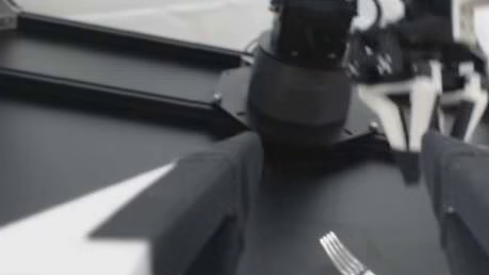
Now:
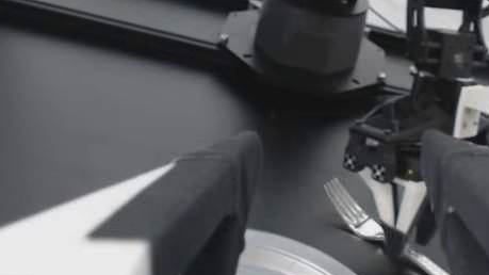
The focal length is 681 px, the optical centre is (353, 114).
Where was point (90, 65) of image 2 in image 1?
[88, 133]
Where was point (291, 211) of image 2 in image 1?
[289, 268]
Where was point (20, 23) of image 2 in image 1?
[20, 96]
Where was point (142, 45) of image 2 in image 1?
[138, 109]
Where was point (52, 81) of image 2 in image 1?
[52, 152]
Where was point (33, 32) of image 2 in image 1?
[32, 104]
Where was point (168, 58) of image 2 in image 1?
[165, 120]
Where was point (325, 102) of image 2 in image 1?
[319, 155]
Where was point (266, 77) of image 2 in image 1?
[260, 134]
